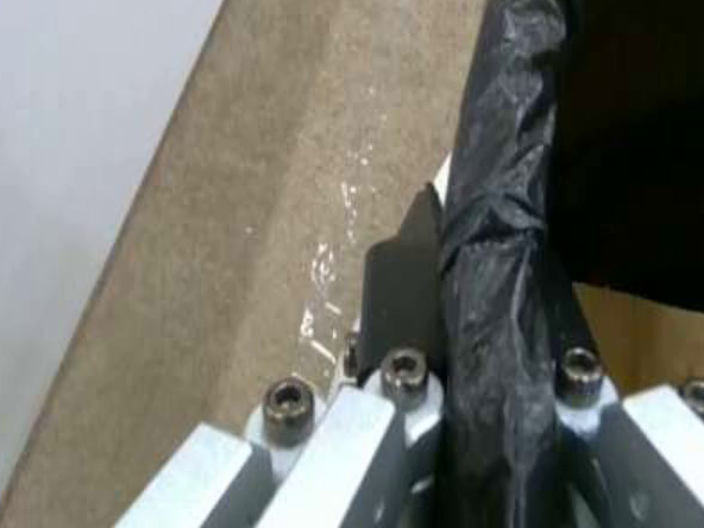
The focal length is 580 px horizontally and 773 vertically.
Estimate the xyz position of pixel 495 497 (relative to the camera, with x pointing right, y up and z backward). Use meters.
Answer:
(0.022, -0.027, -0.088)

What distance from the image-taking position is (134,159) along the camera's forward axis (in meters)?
0.586

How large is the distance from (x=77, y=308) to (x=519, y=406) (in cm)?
52.1

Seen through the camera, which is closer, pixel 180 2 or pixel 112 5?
pixel 112 5

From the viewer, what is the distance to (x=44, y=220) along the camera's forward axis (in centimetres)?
47.4

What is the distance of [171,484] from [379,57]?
0.642 meters

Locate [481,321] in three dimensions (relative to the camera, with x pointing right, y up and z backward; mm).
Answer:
(23, -7, -100)

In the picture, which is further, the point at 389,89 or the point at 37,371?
the point at 389,89

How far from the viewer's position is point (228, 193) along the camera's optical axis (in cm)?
61.7

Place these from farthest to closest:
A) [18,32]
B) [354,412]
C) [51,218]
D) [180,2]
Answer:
[180,2], [51,218], [18,32], [354,412]

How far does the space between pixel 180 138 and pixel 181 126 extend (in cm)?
1.2

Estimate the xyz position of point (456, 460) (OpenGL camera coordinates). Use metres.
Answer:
(0.017, -0.024, -0.094)

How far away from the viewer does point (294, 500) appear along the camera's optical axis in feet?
0.248

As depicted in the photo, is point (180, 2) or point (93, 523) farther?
point (180, 2)

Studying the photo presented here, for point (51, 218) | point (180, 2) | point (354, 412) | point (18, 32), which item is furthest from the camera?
point (180, 2)

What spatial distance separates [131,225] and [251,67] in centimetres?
19.5

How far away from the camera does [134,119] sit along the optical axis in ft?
1.880

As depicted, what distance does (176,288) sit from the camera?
0.575 metres

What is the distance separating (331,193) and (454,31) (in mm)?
232

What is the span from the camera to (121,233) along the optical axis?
0.586 meters

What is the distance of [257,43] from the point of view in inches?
27.62

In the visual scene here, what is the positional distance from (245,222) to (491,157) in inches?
20.02

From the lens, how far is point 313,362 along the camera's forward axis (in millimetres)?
540
